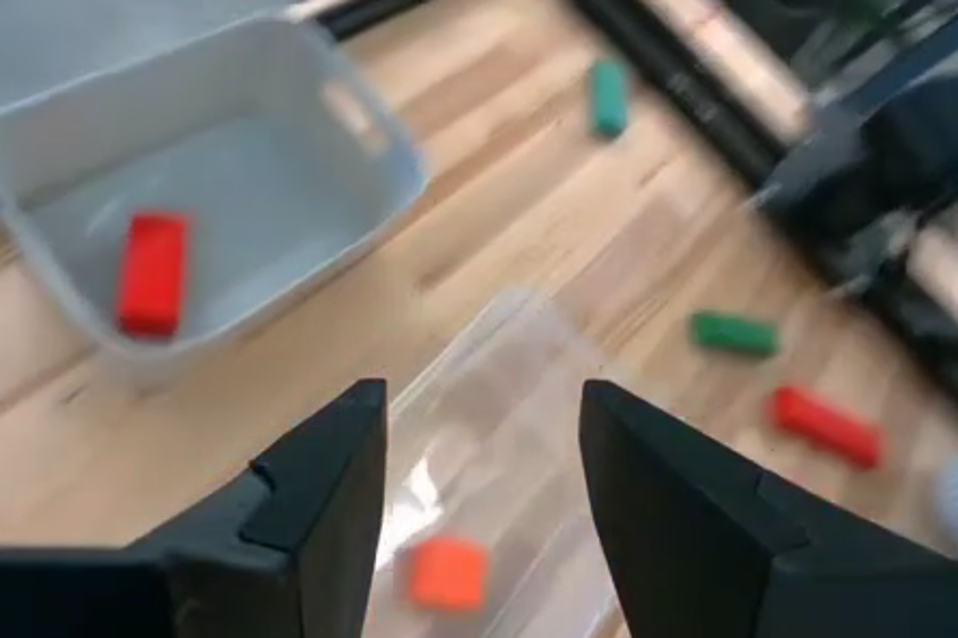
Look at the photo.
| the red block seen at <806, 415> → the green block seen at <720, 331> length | 4 in |
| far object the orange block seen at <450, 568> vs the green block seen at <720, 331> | The green block |
